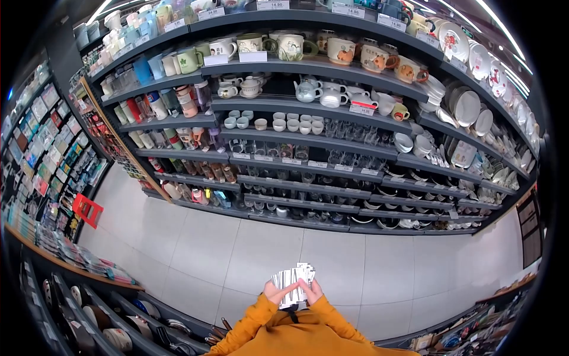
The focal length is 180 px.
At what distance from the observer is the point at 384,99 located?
57.0 centimetres

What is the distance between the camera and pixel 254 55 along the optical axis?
0.519 metres

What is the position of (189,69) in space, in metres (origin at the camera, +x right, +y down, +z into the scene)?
(-0.353, -0.470, 0.592)

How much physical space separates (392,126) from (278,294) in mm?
890

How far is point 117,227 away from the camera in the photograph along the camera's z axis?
1.671 metres

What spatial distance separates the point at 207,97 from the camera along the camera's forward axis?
850 mm

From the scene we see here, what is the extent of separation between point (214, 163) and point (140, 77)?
74.6 cm

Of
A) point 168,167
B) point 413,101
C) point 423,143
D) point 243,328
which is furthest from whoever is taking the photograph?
point 168,167

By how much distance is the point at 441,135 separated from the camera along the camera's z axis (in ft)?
2.570

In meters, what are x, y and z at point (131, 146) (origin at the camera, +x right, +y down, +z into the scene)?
(-1.140, -0.285, 1.092)

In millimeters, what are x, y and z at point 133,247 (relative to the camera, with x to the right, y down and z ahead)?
(-1638, 759, 1528)

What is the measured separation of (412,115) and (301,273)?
841 millimetres

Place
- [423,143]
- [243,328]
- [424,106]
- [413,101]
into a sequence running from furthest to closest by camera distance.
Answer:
[423,143]
[413,101]
[424,106]
[243,328]

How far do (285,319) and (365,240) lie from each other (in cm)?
131.3

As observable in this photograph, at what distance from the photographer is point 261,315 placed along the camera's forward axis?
0.374 m

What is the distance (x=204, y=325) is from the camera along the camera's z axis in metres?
1.005

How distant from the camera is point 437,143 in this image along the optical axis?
805mm

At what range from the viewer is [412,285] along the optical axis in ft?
3.873

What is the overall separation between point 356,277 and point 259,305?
130.9 centimetres

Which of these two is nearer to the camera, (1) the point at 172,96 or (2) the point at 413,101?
(2) the point at 413,101

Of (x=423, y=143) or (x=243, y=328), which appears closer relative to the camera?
(x=243, y=328)

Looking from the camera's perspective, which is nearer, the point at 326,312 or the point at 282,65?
the point at 326,312

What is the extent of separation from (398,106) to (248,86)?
629mm
